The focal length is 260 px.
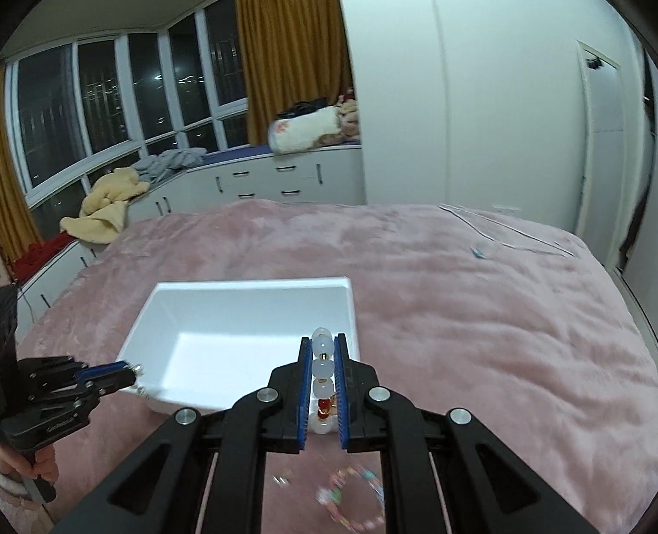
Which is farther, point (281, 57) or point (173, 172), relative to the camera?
point (173, 172)

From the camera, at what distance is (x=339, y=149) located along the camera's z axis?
1.42 m

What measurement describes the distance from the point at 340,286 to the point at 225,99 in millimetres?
2462

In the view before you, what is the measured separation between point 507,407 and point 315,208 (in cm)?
67.2

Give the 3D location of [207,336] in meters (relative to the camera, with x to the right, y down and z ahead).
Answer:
(-0.197, 0.112, 0.387)

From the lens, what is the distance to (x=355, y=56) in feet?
2.75

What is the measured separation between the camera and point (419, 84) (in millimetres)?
858

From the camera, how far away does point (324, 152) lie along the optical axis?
145.1 centimetres

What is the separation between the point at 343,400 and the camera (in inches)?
3.05

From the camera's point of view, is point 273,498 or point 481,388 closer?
point 273,498

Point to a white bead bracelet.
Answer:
[323,366]

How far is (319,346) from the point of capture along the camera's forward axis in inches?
4.58

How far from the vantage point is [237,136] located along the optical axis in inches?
84.98

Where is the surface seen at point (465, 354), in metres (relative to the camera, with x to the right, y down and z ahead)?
(0.190, 0.119, 0.315)

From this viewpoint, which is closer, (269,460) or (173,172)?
(269,460)

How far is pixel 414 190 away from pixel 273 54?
5.069 ft

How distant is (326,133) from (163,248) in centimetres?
110.1

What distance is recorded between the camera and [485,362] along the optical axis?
0.30m
